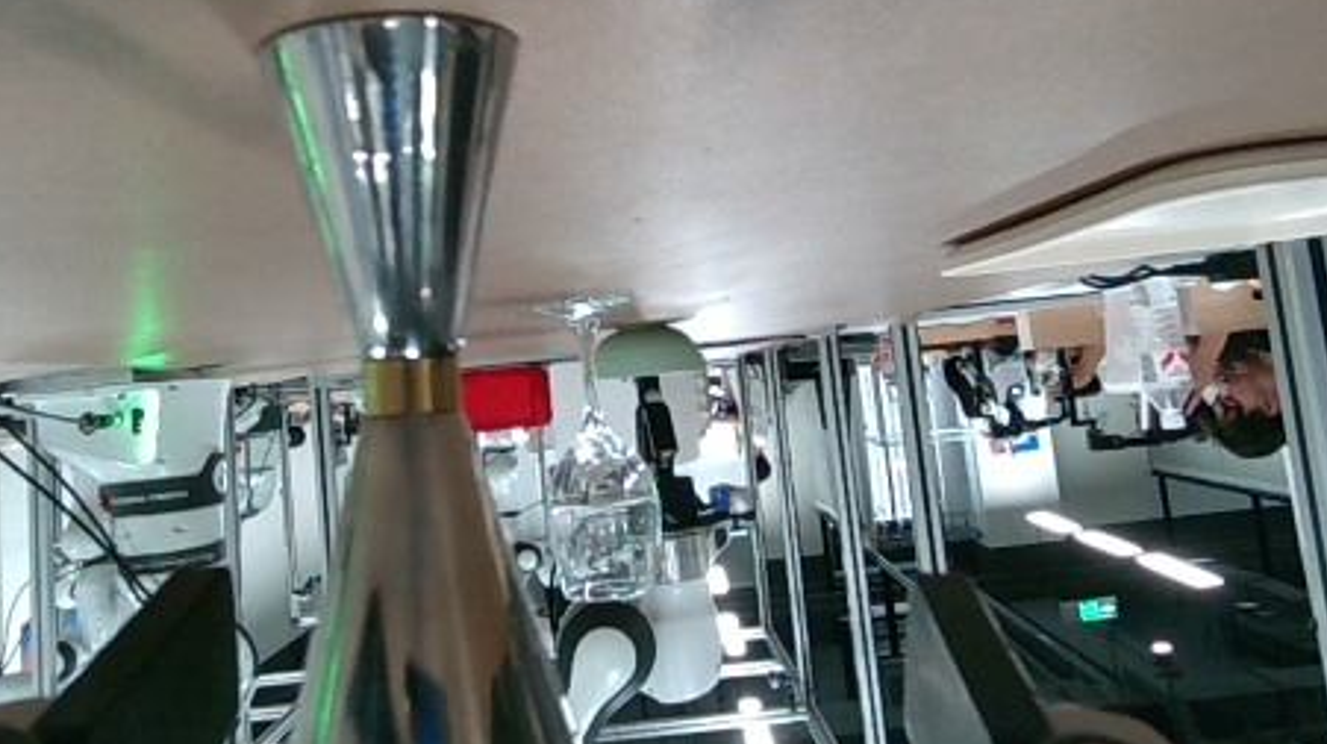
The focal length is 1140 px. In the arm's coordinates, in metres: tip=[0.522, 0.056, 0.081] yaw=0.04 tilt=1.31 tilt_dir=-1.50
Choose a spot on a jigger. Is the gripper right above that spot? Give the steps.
Jigger: at (416, 607)
Where the gripper would land: (573, 637)
Offset right in the picture ≈ -0.020 m
Offset up in the picture ≈ 0.012 m
Picture right, in the arm's axes = (cos(yaw), sin(yaw)) = (cos(0.04), sin(0.04)) = (0.999, 0.040)
Picture up, in the arm's axes = (-sin(yaw), cos(yaw)) = (-0.040, 0.999)
Move = offset right · picture right + offset up · picture up = -0.020 · (0.999, 0.040) + 0.012 · (-0.040, 0.999) = (-0.020, 0.011) m
New position = tip + move = (0.522, 0.056) + (-0.020, 0.011) = (0.502, 0.067) m
Length of the move = √((-0.020)² + 0.011²) = 0.023 m
Lined up (within 0.02 m)? 0.023 ≥ 0.02, so no
